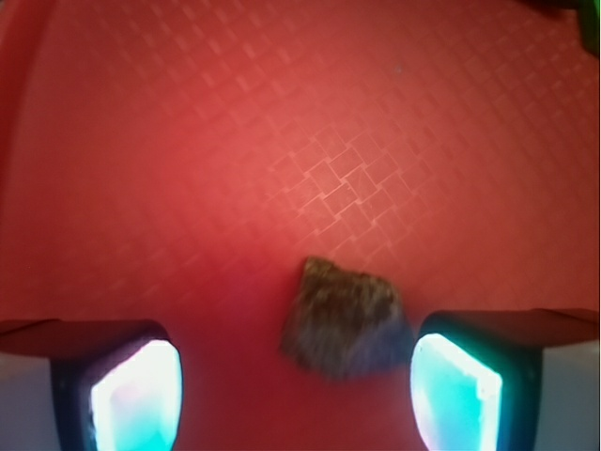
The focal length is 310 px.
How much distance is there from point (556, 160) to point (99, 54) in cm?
18.1

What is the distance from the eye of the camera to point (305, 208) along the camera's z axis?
11.1 cm

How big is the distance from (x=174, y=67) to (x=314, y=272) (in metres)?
0.088

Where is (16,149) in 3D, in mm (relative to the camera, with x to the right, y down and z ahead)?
(-98, -29, 104)

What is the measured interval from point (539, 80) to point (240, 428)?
0.180m

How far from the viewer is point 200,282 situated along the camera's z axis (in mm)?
109

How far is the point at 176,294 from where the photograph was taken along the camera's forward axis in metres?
0.109

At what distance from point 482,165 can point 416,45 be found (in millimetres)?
52

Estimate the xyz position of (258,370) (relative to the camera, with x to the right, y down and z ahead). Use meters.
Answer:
(-0.010, 0.050, 0.110)

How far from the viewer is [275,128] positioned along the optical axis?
0.110 metres

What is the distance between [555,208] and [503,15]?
0.267 ft

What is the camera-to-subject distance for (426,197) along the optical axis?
0.371 ft

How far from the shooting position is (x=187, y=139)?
108mm

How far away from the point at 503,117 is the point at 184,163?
122mm

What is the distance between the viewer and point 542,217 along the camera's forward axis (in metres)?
0.116

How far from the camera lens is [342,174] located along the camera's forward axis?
4.38 inches

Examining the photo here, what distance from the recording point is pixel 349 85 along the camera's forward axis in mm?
111

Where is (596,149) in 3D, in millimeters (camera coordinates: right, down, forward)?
(134, -34, 117)
